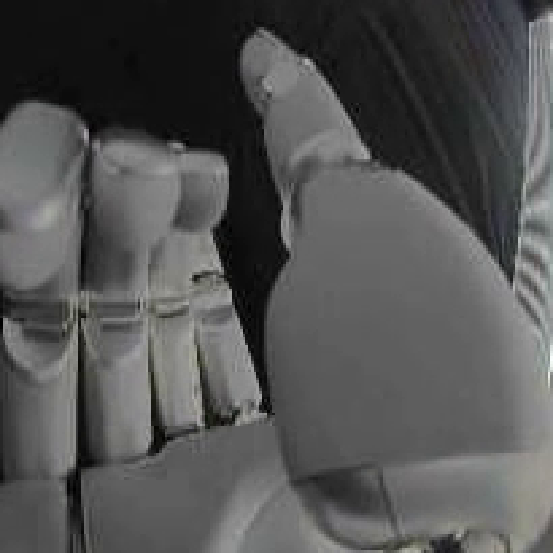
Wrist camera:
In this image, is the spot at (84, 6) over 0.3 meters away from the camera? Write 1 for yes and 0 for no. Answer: 1
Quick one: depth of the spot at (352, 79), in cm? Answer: 79.5 centimeters
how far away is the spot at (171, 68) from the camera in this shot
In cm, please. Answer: 52.9 centimeters
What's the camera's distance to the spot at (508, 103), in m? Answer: 1.548 meters
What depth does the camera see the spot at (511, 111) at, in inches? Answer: 61.7 inches
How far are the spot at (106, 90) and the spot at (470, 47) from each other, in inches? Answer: 56.5 inches
